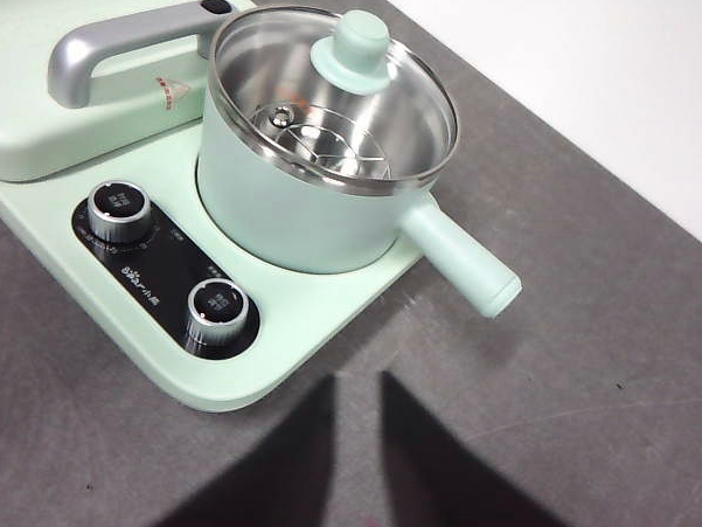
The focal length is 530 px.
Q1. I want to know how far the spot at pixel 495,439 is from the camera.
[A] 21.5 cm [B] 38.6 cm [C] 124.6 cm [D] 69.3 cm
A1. [B]

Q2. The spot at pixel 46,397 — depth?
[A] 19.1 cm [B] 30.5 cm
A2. [B]

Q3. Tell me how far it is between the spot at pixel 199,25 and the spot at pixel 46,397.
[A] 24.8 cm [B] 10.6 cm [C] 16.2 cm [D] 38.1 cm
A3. [A]

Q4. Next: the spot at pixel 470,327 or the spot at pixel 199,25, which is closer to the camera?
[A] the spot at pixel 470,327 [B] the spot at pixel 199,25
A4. [B]

